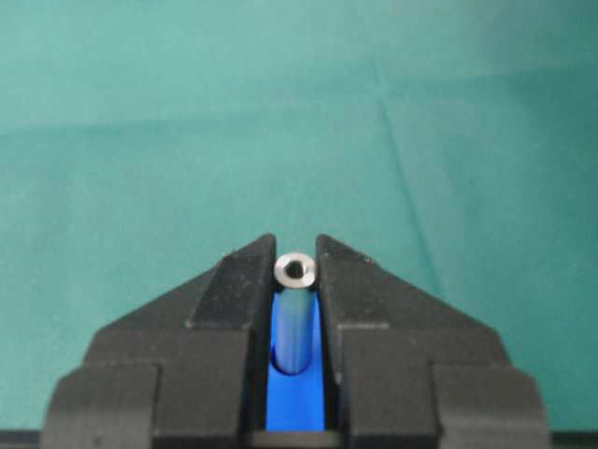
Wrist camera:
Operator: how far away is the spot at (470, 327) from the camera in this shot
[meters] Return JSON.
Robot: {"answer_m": 0.097}
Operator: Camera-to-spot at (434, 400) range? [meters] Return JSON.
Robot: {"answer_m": 0.080}
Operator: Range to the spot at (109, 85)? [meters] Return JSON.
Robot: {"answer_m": 0.326}
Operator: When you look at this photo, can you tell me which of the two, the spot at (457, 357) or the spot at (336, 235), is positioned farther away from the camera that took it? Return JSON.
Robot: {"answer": "spot at (336, 235)"}
